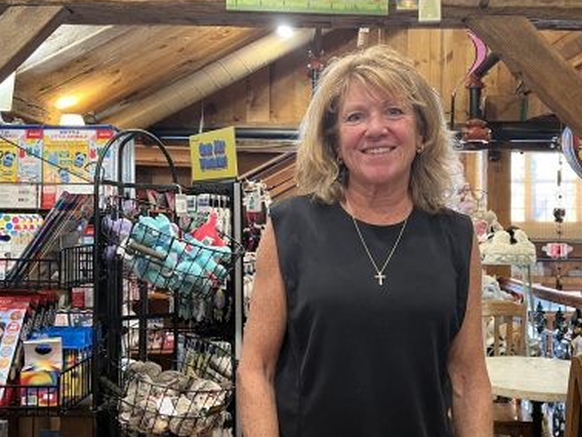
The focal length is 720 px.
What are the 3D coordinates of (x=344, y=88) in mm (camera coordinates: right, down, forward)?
(99, -240, 1332)

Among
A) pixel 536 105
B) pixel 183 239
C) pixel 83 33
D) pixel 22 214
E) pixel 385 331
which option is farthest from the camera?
pixel 536 105

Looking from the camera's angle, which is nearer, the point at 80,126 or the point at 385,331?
the point at 385,331

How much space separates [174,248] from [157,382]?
41 centimetres

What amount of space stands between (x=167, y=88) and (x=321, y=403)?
6046 mm

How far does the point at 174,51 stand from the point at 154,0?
3.66 m

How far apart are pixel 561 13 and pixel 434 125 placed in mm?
1385

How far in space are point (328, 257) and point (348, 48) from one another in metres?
7.19

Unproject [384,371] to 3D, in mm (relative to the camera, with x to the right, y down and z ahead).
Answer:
(161, 265, 1228)

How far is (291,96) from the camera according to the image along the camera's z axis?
8.20 meters

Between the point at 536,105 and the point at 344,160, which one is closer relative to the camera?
the point at 344,160

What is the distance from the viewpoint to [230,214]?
92.3 inches

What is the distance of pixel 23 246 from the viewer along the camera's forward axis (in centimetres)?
240

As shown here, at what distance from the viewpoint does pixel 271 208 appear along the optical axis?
4.37 ft

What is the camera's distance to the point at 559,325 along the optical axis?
512cm

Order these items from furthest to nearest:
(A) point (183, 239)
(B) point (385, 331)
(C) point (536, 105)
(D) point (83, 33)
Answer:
(C) point (536, 105)
(D) point (83, 33)
(A) point (183, 239)
(B) point (385, 331)

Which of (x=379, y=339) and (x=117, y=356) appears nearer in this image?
(x=379, y=339)

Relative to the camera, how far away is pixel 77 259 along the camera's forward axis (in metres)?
2.31

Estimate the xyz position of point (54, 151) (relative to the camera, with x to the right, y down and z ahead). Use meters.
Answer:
(-0.85, -0.24, 2.67)

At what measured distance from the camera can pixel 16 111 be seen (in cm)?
467

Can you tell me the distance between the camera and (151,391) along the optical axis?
205 centimetres

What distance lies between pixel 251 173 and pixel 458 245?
6.10 meters

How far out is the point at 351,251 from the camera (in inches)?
50.0
